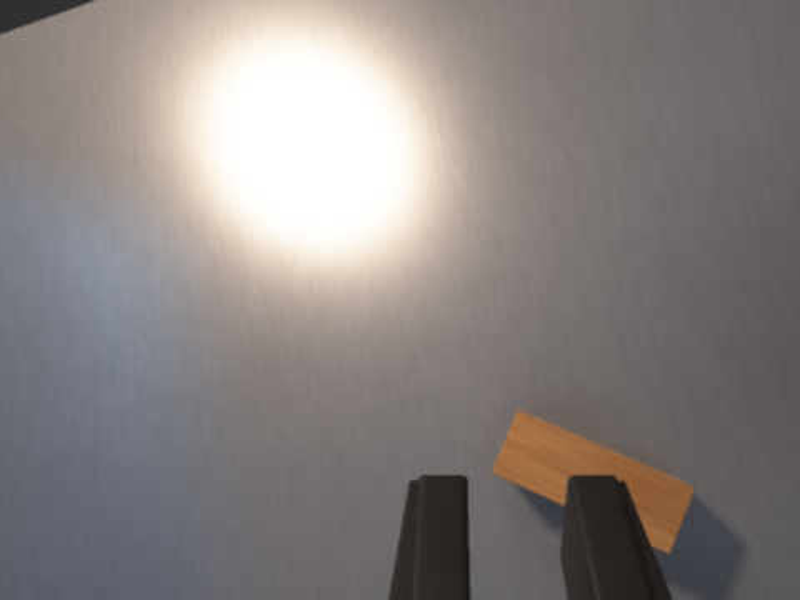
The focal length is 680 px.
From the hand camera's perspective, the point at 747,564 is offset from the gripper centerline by 9.4 in down.
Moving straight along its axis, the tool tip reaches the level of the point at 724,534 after 8.5 in.
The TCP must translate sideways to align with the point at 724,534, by 5.9 in right.
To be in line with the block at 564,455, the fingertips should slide 2.0 in right.
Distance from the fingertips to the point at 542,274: 13.4 in.
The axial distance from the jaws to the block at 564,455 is 8.4 in.
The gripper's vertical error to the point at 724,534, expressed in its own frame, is 8.9 in down.
